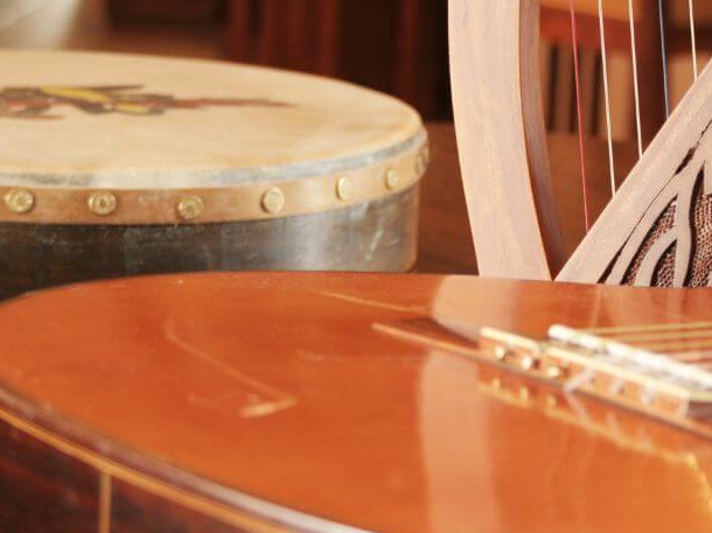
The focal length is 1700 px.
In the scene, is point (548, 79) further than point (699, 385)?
Yes

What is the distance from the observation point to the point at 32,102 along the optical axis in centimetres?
167

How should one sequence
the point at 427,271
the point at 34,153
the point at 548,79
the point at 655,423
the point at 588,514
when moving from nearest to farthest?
the point at 588,514, the point at 655,423, the point at 34,153, the point at 427,271, the point at 548,79

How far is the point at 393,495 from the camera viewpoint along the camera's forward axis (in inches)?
25.0

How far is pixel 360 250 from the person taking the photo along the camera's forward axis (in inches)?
60.0

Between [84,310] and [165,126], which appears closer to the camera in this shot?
[84,310]

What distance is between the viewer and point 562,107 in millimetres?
3569

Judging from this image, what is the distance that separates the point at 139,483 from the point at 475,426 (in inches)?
5.8

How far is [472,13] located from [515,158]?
11 cm

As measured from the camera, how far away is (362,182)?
150 centimetres

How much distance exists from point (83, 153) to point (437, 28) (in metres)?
3.98

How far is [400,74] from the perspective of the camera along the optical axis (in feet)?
16.5

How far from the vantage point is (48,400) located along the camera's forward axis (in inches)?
28.2

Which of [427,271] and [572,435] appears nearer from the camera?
[572,435]

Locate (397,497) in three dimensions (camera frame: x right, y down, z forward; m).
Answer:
(0.02, 0.09, 0.63)

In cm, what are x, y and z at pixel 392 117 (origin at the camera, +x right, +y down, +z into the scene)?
(4, -15, 166)

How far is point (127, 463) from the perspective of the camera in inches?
26.1

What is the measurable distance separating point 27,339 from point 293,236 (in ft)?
2.16

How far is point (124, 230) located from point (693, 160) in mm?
507

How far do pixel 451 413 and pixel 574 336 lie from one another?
4.3 inches

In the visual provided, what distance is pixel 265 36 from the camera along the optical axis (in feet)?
16.2

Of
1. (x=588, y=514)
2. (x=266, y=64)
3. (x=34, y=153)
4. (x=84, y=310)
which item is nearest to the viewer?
(x=588, y=514)

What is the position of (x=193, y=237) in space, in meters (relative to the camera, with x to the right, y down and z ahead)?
(-0.13, -0.02, 1.41)
